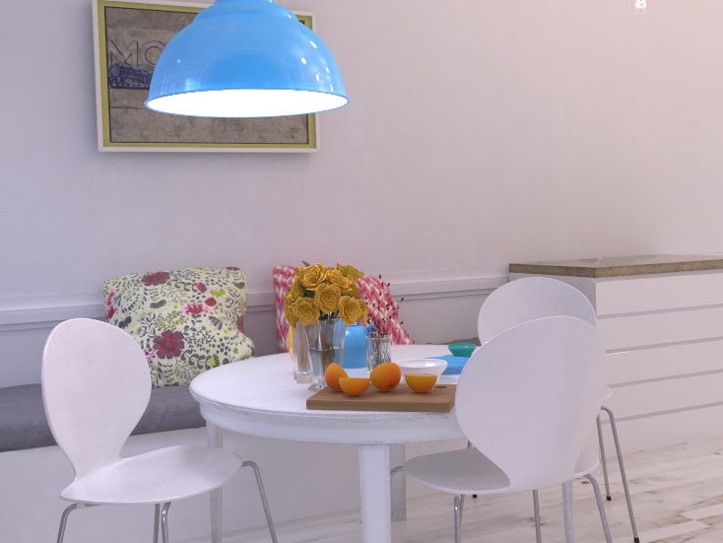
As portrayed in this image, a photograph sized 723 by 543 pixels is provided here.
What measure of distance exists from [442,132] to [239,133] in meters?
1.06

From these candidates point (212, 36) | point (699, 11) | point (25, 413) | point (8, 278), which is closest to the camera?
point (212, 36)

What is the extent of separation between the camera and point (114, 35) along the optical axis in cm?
353

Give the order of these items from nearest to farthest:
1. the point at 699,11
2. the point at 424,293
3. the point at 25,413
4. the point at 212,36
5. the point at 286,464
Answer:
the point at 212,36, the point at 25,413, the point at 286,464, the point at 424,293, the point at 699,11

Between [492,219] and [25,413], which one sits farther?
[492,219]

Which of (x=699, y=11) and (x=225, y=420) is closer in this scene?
(x=225, y=420)

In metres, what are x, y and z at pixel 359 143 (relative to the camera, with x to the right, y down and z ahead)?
(-0.01, -0.60, 4.08)

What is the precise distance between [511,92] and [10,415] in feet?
9.31

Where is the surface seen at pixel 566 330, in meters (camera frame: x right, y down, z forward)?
(0.48, 0.14, 2.03)

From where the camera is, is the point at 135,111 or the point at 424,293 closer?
the point at 135,111

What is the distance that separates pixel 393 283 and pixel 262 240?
0.68m

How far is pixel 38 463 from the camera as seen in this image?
282cm

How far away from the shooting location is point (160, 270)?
12.2ft

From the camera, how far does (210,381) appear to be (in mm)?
2529

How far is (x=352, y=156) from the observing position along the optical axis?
4073 millimetres

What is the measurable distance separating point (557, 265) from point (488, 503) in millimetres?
1261

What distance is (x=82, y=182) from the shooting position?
3.56m

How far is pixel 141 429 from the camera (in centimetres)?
293

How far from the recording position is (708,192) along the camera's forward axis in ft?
16.6

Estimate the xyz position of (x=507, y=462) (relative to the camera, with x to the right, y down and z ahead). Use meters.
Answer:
(0.34, 0.44, 2.03)

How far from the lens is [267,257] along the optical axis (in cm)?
391

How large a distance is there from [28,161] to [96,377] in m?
1.44

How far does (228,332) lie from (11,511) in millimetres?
986
